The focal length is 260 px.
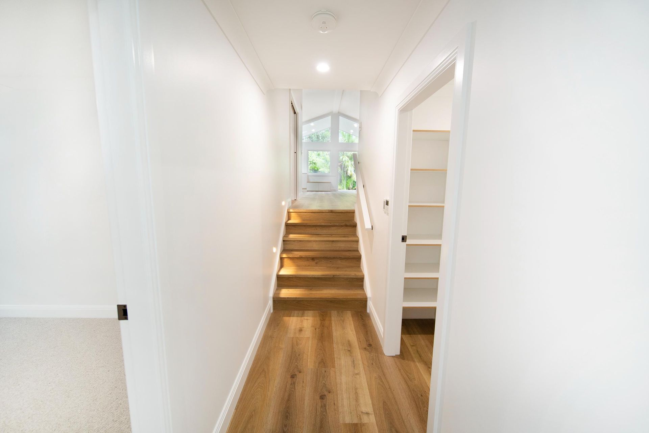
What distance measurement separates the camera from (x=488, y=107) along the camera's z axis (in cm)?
90

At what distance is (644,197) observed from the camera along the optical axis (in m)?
0.47

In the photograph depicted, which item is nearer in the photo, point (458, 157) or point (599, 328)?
point (599, 328)

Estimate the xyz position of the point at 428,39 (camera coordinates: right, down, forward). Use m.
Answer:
(0.57, -0.97, 1.44)

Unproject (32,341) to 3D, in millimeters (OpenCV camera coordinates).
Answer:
(-2518, 1075, 2252)

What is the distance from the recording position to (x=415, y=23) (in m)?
1.50

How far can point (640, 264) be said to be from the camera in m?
0.48

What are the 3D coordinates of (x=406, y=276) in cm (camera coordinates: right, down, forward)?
(75, 54, 238)

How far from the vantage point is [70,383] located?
5.79ft

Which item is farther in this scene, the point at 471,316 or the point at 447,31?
the point at 447,31

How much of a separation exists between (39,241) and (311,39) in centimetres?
318

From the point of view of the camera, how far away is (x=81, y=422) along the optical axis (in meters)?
1.50

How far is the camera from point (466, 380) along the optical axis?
40.6 inches

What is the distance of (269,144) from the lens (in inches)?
109

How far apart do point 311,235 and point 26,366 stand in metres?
2.85

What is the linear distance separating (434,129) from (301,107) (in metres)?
4.55

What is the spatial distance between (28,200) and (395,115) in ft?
11.4

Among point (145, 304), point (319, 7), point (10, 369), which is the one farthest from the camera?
point (10, 369)

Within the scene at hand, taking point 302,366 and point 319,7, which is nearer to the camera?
point 319,7

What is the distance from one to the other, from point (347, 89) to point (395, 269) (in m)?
1.90

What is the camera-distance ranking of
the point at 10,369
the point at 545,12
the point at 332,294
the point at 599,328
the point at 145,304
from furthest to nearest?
the point at 332,294, the point at 10,369, the point at 145,304, the point at 545,12, the point at 599,328

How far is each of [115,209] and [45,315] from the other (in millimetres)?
3012

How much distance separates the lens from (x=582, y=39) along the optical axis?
579 mm
